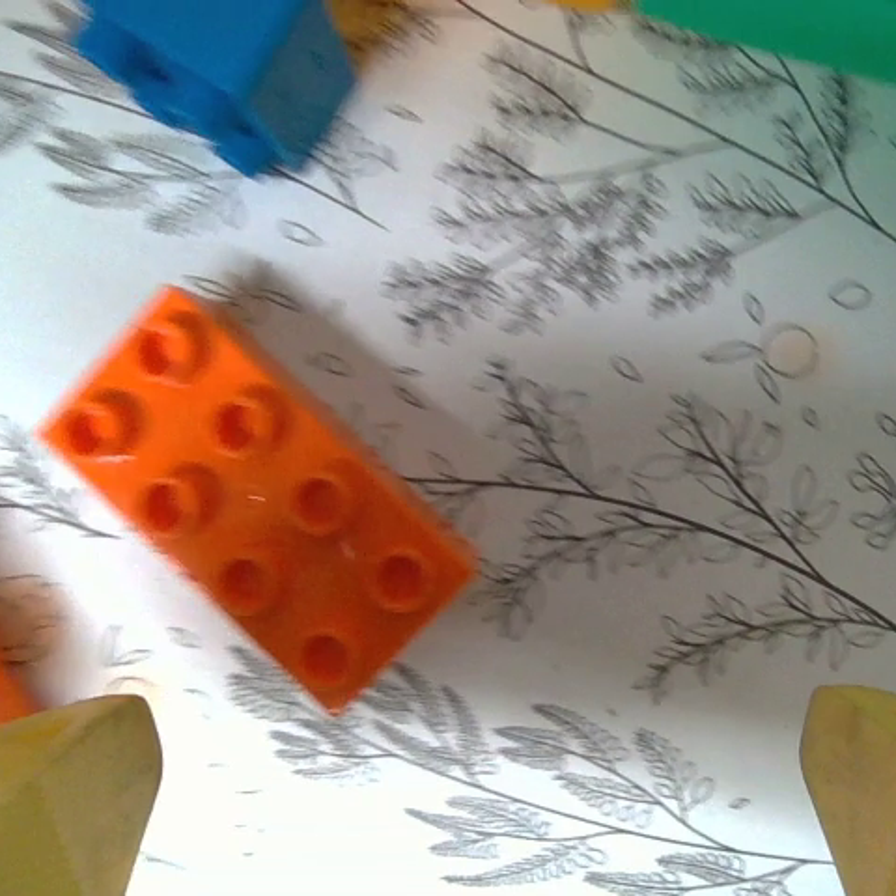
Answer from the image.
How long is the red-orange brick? About 2.4 inches
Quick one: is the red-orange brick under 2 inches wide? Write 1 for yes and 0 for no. 1
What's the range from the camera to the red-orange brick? About 4.2 inches
